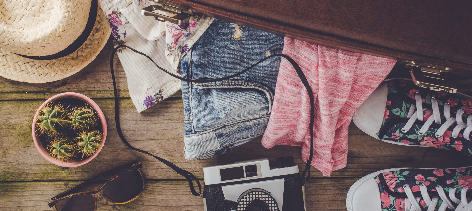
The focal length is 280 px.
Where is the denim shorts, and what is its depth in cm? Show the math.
Pixel: (231, 96)
Edges: (204, 158), (247, 27)
Size in the image = √((247 − 204)² + (158 − 27)²) = 138 px
Physical size ≈ 16.6 cm
Depth = focal length × physical size ÷ size in the image = 280 × 16.6 ÷ 138 = 33.7 cm
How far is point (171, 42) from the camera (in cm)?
33.3
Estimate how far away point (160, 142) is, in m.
0.396
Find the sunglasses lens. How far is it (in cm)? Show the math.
Pixel: (124, 187)
Edges: (106, 196), (142, 178)
Size in the image = √((142 − 106)² + (196 − 178)²) = 40 px
Physical size ≈ 5.4 cm
Depth = focal length × physical size ÷ size in the image = 280 × 5.4 ÷ 40 = 37.8 cm
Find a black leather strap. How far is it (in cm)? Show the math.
Pixel: (185, 172)
Edges: (115, 107), (314, 115)
Size in the image = √((314 − 115)² + (115 − 107)²) = 199 px
Physical size ≈ 24.9 cm
Depth = focal length × physical size ÷ size in the image = 280 × 24.9 ÷ 199 = 35.0 cm
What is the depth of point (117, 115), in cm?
38.8
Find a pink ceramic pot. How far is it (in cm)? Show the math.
Pixel: (42, 142)
Edges: (46, 158), (90, 99)
Size in the image = √((90 − 46)² + (158 − 99)²) = 74 px
Physical size ≈ 9.1 cm
Depth = focal length × physical size ÷ size in the image = 280 × 9.1 ÷ 74 = 34.4 cm
